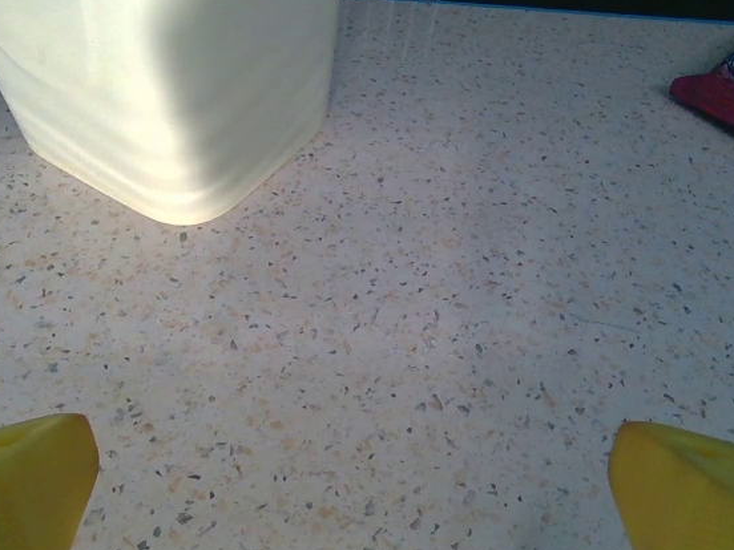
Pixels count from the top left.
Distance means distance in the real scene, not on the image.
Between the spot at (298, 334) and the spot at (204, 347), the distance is 3.4cm.
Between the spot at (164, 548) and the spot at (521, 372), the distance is 12.9cm.
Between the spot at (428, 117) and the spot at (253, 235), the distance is 12.9cm.
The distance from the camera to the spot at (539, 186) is 26.0cm.
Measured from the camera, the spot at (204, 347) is 18.2cm away.
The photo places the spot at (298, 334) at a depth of 19.0cm.
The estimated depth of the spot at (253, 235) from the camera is 21.8cm.
